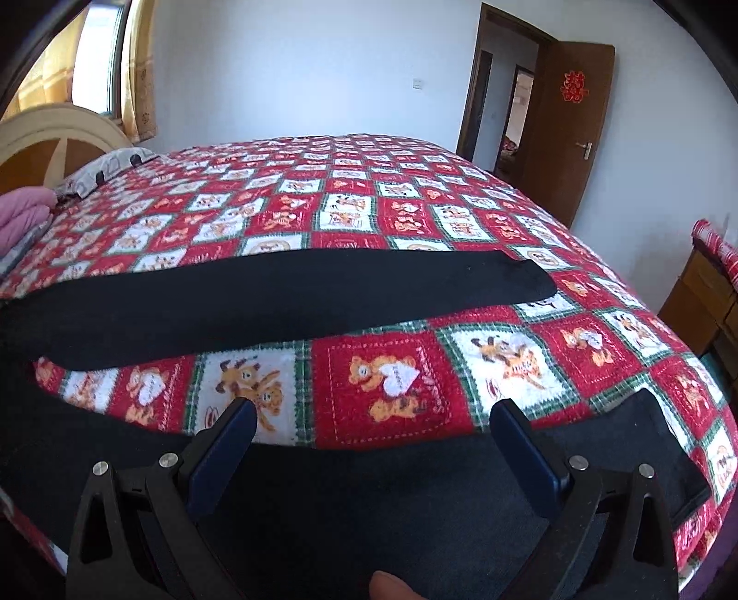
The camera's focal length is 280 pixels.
Operator: Estimate the distance from the camera to pixel <278, 482>.
Robot: Pixel <278, 482> lies at roughly 13.0 centimetres from the camera.
Operator: Depth reading at pixel <347, 500>?
Robot: Along the camera's viewing axis, pixel <347, 500> is 12.4 centimetres out.
Operator: distance camera pixel <228, 361>
Robot: Pixel <228, 361> is at a depth of 19.1 centimetres.
